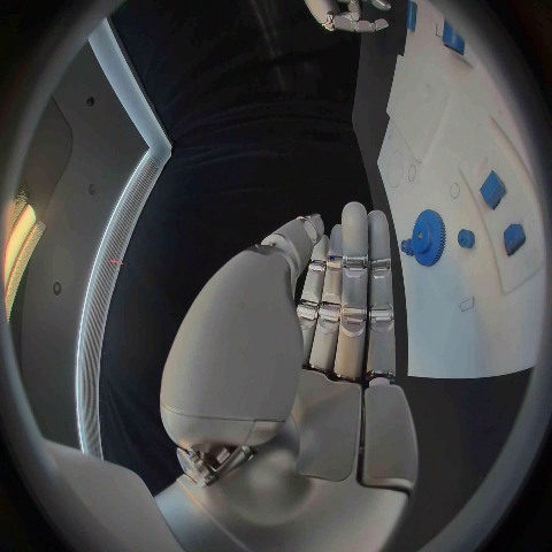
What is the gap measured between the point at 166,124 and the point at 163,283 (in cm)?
171.7

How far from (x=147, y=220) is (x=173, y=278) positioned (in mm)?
754

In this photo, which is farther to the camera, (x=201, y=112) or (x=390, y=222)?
(x=201, y=112)

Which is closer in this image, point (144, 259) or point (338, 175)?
point (338, 175)

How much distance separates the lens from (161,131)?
1392 mm

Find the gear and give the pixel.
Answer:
(427, 238)

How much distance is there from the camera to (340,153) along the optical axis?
0.808 metres

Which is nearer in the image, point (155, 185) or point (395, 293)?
point (395, 293)

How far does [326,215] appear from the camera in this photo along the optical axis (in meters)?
0.744

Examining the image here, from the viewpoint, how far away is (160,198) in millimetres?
1179

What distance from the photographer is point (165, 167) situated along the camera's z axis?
1.332m

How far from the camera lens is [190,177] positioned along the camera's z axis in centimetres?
111.3

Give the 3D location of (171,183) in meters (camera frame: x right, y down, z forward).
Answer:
(-1.007, -0.707, 1.184)

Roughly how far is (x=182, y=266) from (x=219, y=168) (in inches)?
25.22

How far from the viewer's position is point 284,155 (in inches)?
35.37

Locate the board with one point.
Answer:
(460, 334)

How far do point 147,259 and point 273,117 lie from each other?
4.433 ft

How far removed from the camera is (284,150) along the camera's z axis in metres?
0.909

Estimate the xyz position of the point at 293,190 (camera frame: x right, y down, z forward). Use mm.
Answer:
(87, -386, 825)
